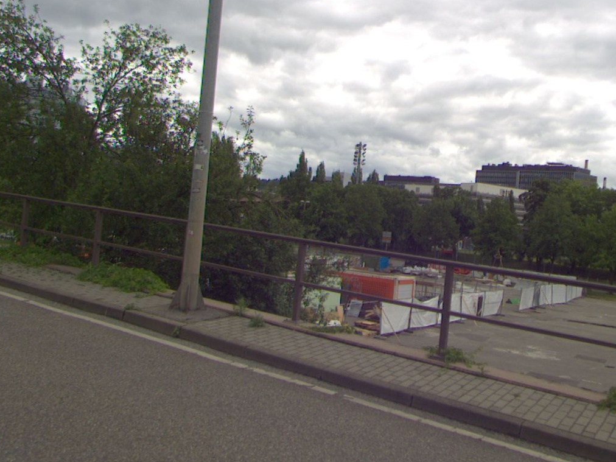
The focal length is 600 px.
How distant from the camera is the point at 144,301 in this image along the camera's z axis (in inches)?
328

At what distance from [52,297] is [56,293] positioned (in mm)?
86

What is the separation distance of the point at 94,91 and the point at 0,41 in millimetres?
2283

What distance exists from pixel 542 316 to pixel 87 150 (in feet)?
133

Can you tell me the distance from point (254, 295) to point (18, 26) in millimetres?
6851

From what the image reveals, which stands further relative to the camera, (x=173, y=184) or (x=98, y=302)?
(x=173, y=184)

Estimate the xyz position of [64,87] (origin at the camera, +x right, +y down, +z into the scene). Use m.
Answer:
(-5.20, -3.02, 14.21)

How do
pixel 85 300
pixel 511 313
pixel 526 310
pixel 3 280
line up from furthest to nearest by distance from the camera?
pixel 526 310 > pixel 511 313 > pixel 3 280 > pixel 85 300

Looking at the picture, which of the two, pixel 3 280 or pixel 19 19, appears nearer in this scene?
pixel 3 280

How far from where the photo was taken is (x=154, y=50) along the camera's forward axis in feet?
44.7

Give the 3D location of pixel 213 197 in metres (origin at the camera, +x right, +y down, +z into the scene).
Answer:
(-1.45, -0.51, 9.96)

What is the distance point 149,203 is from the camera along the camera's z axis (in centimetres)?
1119

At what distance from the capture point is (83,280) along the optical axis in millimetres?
9461

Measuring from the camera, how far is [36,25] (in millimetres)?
14017

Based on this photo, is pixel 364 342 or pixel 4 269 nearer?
pixel 4 269

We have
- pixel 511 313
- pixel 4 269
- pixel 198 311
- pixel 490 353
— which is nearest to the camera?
pixel 198 311

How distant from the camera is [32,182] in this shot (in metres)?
14.0

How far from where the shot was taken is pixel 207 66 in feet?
25.2

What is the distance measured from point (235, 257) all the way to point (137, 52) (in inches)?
235

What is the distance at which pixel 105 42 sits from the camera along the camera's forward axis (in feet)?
46.9

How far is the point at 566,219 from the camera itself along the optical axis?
2899 inches

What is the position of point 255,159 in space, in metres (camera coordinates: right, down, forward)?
(-0.85, -1.17, 10.49)

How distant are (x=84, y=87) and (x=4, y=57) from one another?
5.16 feet
